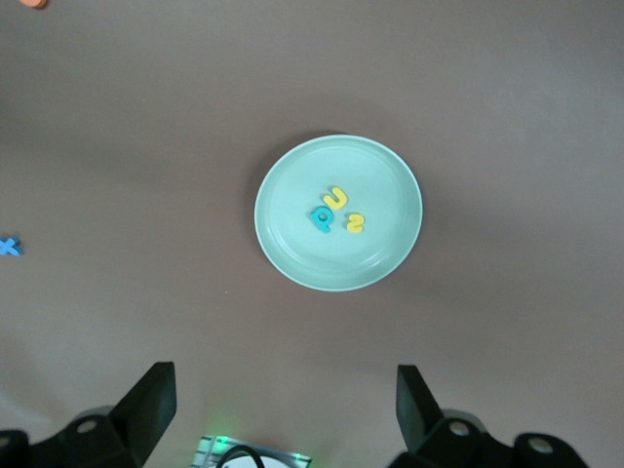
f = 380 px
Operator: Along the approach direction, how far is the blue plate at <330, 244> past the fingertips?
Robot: 31.9 centimeters
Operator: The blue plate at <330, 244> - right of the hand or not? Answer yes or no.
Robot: Yes
